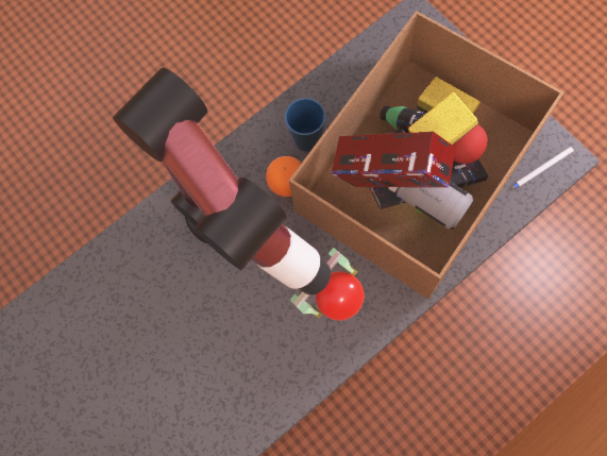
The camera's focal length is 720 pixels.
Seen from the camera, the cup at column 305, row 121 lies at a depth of 1.4 meters.
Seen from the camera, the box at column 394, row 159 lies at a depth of 1.1 meters.
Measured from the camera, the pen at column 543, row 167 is 1.4 meters away.
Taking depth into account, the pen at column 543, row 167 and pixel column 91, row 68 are 1.5 meters apart.
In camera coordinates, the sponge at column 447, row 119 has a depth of 1.2 meters.
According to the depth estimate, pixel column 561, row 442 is 1.4 meters from the camera.
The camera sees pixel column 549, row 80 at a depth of 2.2 meters.
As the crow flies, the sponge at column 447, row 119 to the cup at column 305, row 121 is 0.3 meters.
